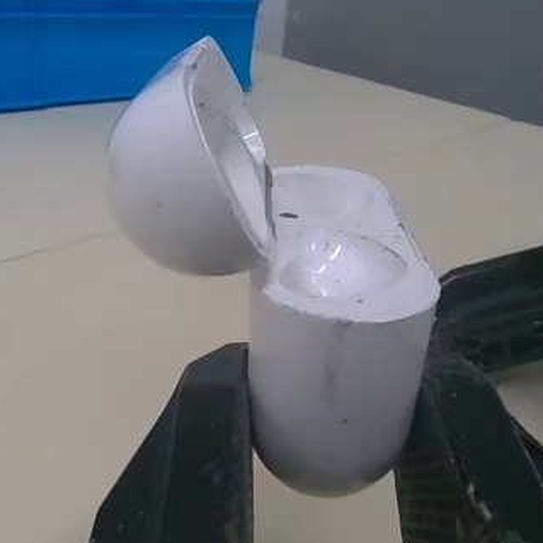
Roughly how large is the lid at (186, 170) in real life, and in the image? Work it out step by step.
Actual size ≈ 2.2 cm
Edge pixels: (151, 82), (227, 273)
Size in the image = √((227 − 151)² + (273 − 82)²) = 206 px
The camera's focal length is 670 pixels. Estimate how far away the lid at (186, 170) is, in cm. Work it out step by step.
Distance = focal length × actual size / size in the image = 670 × 2.2 / 206 = 7.2 cm
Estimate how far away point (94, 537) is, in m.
0.062
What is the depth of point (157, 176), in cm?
6.6
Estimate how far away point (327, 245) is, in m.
0.074
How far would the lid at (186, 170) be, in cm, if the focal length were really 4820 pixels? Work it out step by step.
Distance = focal length × actual size / size in the image = 4820 × 2.2 / 206 = 51.5 cm
